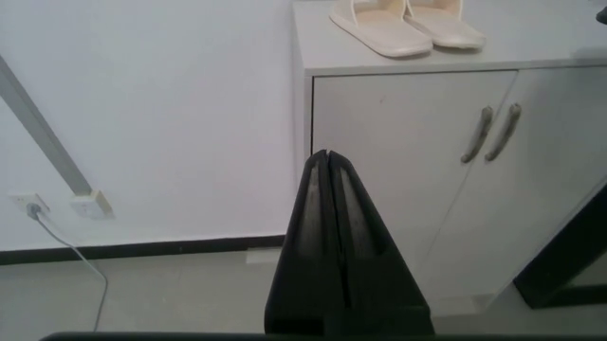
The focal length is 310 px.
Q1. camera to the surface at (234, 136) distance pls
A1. It's roughly 26.3 inches from the lens.

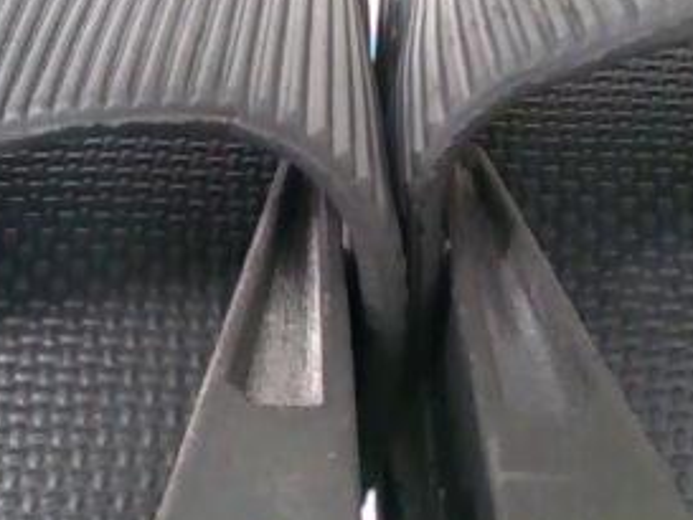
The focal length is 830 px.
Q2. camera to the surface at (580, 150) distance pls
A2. It's roughly 4.8 inches from the lens.

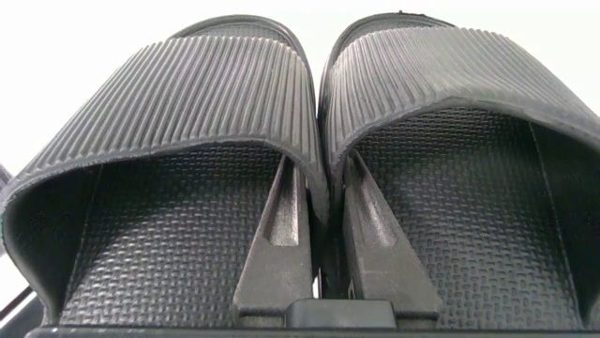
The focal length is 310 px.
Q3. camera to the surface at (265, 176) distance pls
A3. It's roughly 4.6 inches from the lens.

